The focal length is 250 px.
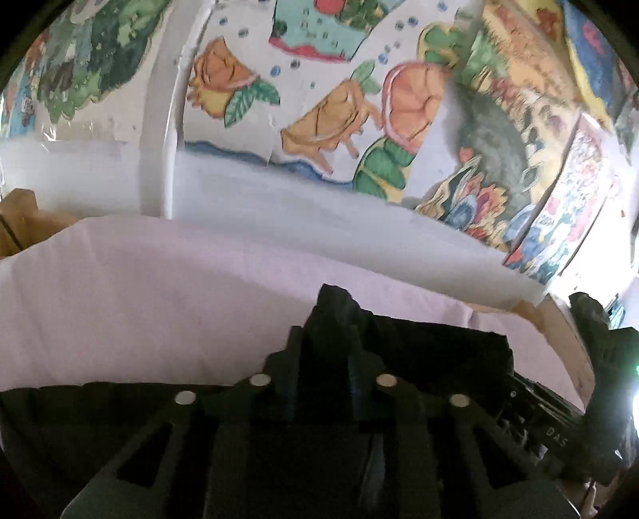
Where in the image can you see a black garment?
(431,347)

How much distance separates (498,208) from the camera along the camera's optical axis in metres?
0.29

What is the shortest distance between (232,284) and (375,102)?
0.703ft

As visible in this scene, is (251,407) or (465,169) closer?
(251,407)

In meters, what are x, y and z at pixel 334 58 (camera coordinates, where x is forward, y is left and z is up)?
(0.161, -0.013, 0.192)

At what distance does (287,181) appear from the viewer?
243 mm

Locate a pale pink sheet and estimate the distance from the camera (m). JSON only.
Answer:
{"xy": [159, 303], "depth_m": 0.139}

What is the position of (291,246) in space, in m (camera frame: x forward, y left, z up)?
(0.296, 0.035, 0.027)

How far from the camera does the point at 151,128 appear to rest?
0.17 m

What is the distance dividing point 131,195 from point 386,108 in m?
0.30

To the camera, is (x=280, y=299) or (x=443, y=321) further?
(x=443, y=321)

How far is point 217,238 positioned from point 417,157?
0.756 feet

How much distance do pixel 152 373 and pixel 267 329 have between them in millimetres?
88

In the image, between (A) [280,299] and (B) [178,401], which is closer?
(B) [178,401]

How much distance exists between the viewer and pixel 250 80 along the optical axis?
165mm

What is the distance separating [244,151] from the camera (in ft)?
0.69

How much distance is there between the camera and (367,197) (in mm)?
267

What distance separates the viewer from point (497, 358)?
14.9 cm

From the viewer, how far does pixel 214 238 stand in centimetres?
21.5
